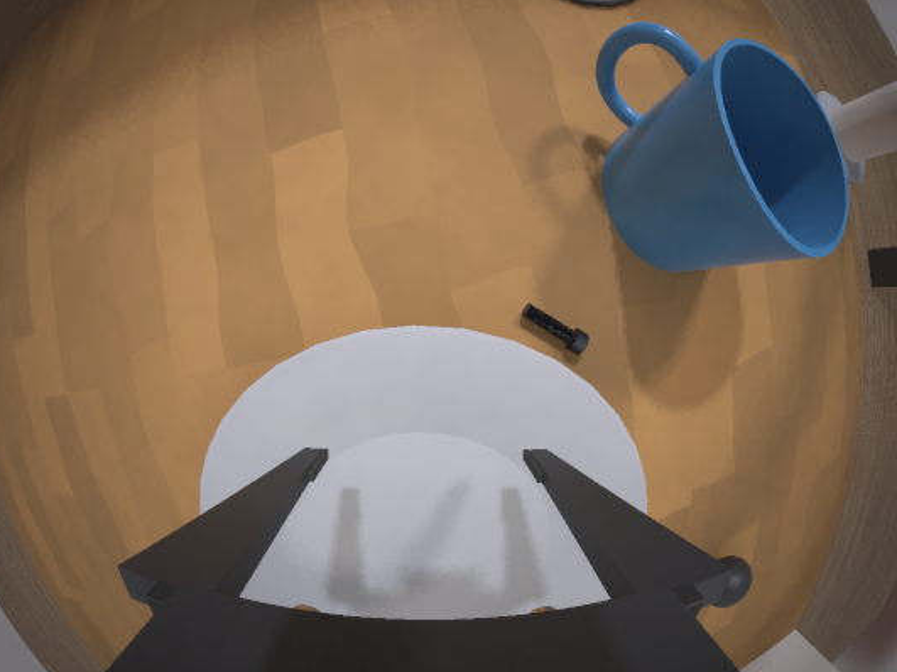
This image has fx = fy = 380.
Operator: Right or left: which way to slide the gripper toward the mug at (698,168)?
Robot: Right.
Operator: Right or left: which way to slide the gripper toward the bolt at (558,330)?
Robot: Right.
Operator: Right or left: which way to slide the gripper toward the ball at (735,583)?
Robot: Right.
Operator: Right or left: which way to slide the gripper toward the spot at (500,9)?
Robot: Right.
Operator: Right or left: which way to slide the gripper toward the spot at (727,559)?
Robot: Right.
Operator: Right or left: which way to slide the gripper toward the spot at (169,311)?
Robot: Left.
